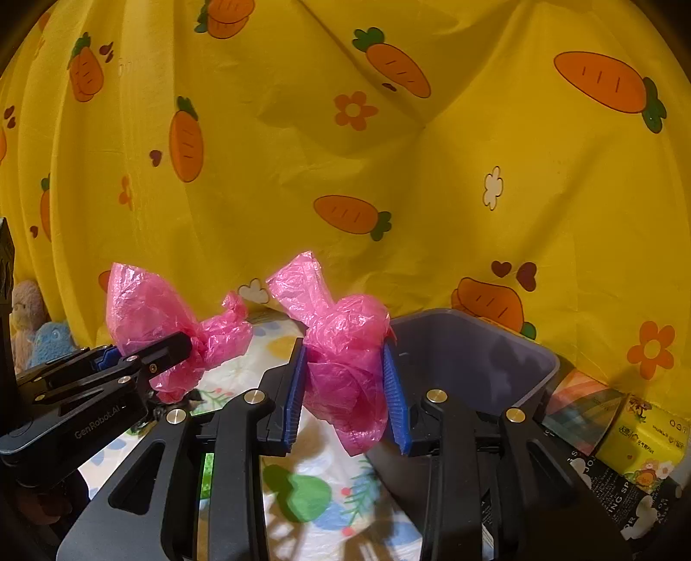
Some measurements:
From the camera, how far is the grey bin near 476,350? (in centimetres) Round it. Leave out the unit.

35

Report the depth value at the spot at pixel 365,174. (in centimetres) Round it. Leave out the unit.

52

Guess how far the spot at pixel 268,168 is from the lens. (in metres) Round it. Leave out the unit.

0.50

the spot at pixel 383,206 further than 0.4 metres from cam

yes

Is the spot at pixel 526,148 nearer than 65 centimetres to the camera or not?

yes

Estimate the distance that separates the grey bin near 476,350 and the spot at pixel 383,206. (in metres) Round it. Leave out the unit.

0.35

